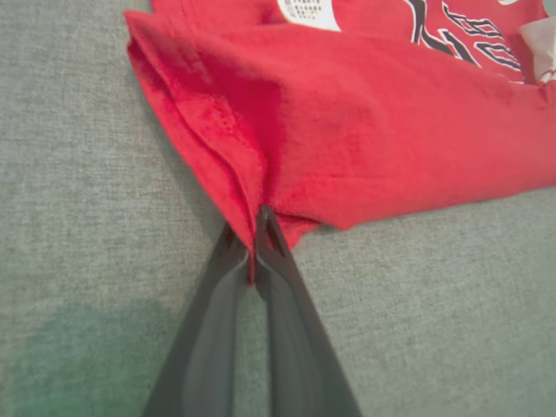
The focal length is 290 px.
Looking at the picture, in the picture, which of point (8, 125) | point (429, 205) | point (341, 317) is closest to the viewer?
point (8, 125)

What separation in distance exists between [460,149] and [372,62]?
65 mm

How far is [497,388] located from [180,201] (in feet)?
0.522

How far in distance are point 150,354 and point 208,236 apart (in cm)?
3.7

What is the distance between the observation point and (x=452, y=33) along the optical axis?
0.198 meters

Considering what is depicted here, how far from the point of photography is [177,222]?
8.6 cm

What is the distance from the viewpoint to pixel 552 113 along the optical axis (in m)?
0.207

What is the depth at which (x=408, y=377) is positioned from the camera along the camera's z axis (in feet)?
0.366

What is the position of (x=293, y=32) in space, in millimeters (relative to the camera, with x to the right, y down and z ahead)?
(6, -68, 107)

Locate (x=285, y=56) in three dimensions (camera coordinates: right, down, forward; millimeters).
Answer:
(3, -57, 104)

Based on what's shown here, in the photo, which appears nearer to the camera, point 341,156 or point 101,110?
point 101,110

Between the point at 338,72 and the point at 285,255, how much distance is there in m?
0.076

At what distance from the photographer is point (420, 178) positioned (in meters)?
0.132

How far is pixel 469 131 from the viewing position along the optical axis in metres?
0.160

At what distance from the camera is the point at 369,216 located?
116 millimetres

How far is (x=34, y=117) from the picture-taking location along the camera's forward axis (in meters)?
0.074

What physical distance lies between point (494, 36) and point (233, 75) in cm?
24.0

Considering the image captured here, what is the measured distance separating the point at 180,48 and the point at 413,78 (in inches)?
4.55

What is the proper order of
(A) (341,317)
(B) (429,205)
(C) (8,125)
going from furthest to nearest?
(B) (429,205) > (A) (341,317) > (C) (8,125)

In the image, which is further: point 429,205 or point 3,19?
point 429,205

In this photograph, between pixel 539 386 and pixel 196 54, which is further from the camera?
pixel 539 386

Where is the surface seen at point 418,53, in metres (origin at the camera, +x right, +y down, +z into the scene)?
(0.072, -0.080, 0.149)

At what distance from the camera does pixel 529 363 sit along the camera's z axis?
0.480 ft
